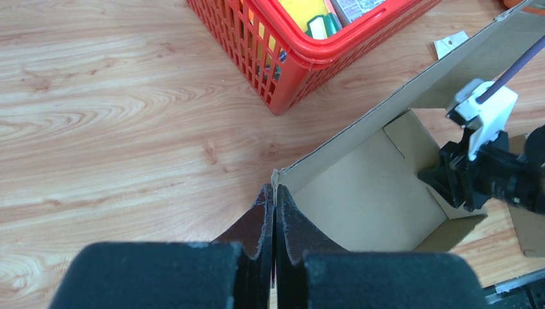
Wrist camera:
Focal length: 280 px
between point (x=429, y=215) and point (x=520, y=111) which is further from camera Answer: That's point (x=520, y=111).
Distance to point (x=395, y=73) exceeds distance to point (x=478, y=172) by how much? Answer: Close to 16.6 cm.
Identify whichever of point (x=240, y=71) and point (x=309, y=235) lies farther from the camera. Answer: Point (x=240, y=71).
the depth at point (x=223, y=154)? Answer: The camera is 40.7 cm from point (x=223, y=154).
